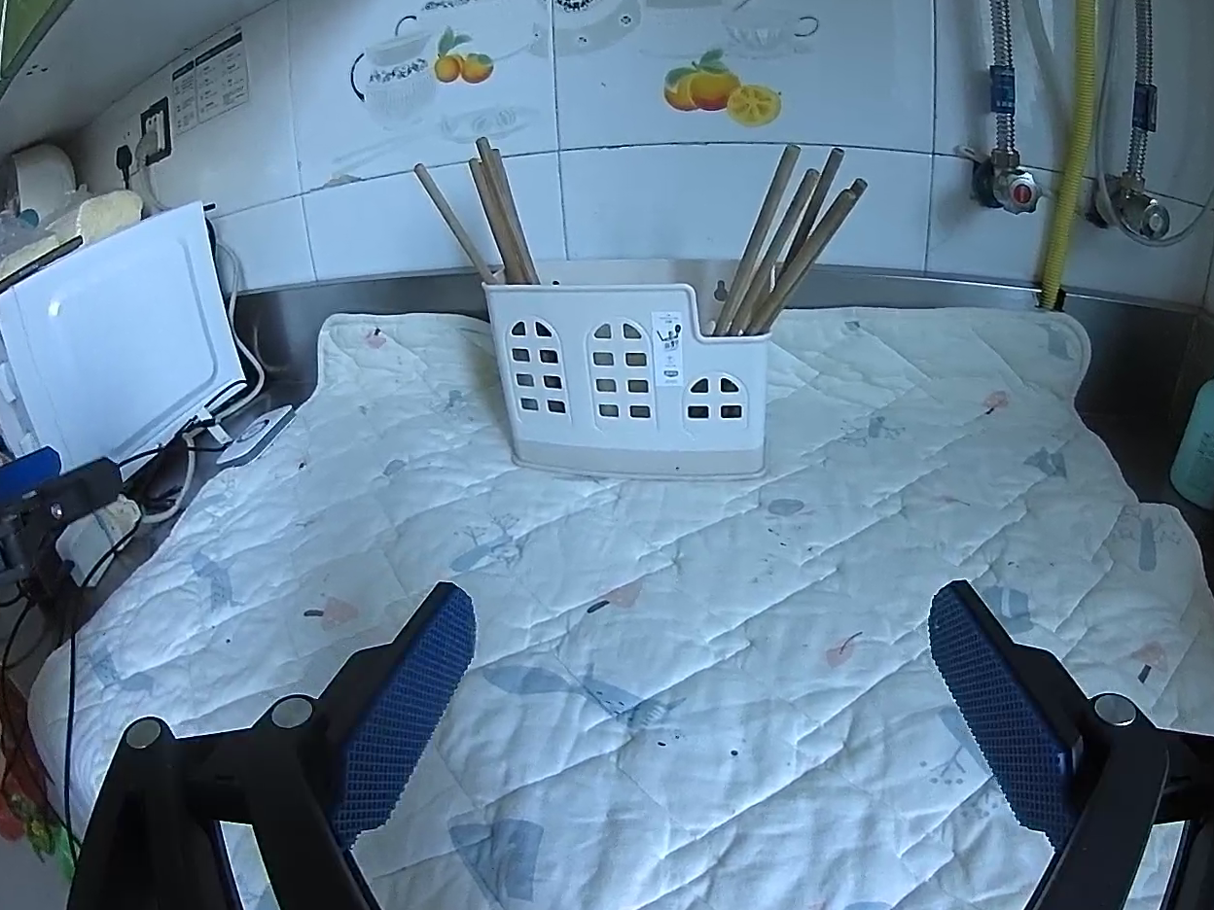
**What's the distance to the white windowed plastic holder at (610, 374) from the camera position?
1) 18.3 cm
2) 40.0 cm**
2

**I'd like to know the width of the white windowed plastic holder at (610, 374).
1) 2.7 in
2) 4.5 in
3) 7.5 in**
3

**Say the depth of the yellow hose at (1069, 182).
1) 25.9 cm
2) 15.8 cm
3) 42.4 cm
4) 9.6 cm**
3

